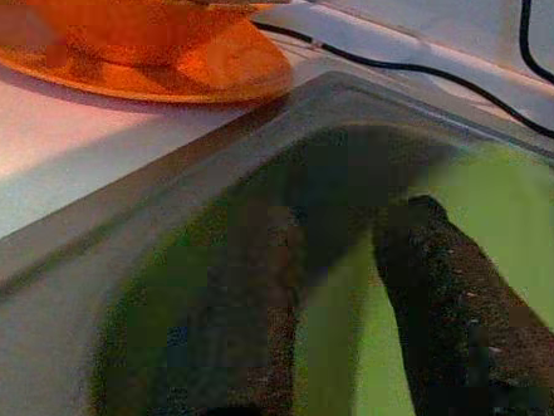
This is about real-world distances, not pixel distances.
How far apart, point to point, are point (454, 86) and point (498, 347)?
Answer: 409 millimeters
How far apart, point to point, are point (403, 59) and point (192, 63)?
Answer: 200 millimeters
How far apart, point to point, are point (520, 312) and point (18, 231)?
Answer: 167 millimeters
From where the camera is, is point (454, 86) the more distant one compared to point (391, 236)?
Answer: yes
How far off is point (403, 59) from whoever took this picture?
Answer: Roughly 439 millimeters from the viewpoint.
